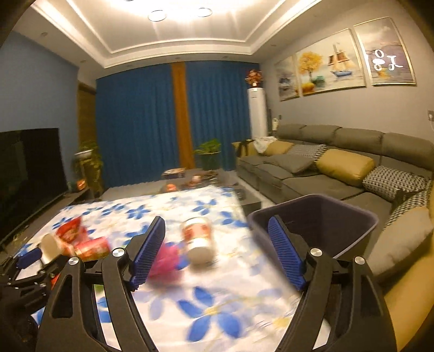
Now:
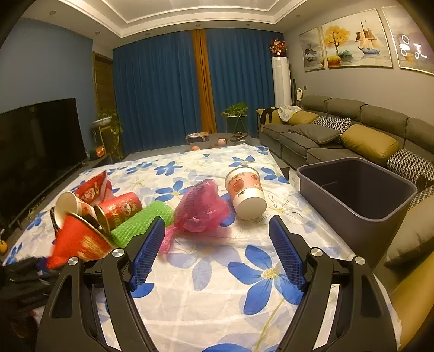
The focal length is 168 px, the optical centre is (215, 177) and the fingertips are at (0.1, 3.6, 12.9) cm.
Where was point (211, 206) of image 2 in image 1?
[164, 254]
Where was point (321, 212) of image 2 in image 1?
[270, 254]
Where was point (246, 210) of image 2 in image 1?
[196, 257]
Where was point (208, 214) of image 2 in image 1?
[160, 261]
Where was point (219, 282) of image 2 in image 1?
[169, 315]
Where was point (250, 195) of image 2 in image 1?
[196, 244]
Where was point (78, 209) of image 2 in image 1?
[59, 250]
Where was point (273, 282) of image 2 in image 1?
[214, 317]
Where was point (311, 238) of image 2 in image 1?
[254, 281]
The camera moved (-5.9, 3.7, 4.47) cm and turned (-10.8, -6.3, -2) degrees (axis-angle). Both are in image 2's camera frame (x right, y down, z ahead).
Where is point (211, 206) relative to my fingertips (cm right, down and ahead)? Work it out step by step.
Match in image 1: (164, 254)
Lens distortion: too large to triangulate
Depth ~ 22.0 cm
Right of the camera = (x - centre x) * depth / focal length = (211 - 215) * 22.0 / 168 = -0.5 cm
Down from the camera = (y - centre y) * depth / focal length = (206 - 177) * 22.0 / 168 = 3.8 cm
From the fingertips = (right, down, depth) - fingertips = (-0.5, 3.8, 22.0) - (0.1, 3.6, 12.9) = (-0.6, 0.2, 9.1) cm
Is that point where the fingertips would close? no
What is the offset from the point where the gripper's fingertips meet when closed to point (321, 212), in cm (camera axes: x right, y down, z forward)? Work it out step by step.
Match in image 1: (270, 254)
Lens distortion: too large to triangulate
Depth ~ 25.3 cm
Right of the camera ~ 18.8 cm
Down from the camera ~ 6.3 cm
From the fingertips = (right, down, depth) - fingertips = (18.8, 6.3, 25.3) - (0.1, 3.6, 12.9) = (18.7, 2.7, 12.4) cm
Is that point where the fingertips would close? no
